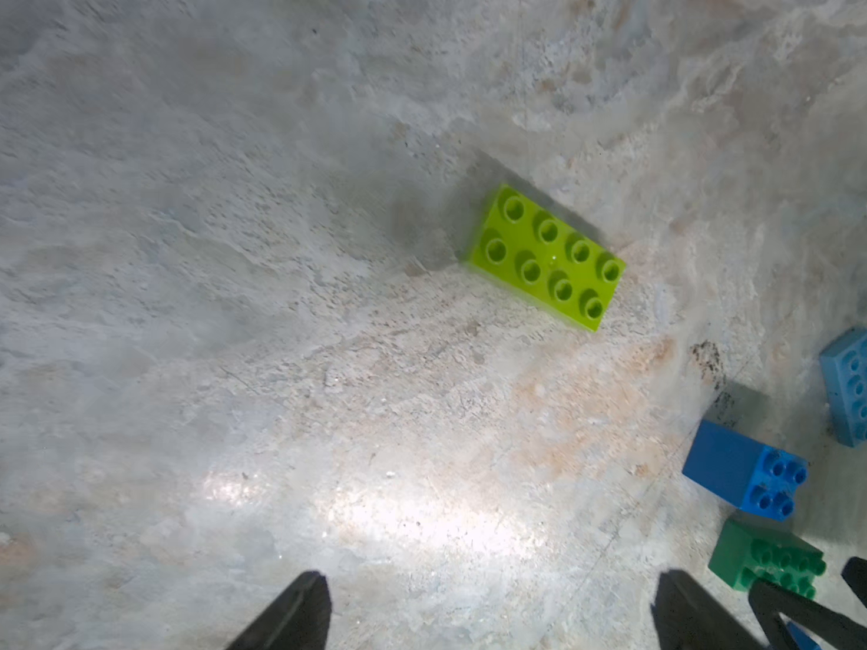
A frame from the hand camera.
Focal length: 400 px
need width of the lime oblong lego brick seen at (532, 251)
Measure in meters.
0.032 m
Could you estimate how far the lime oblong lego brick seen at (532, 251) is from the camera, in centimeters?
16.1 cm
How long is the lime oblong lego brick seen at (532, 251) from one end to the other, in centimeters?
6.4 cm
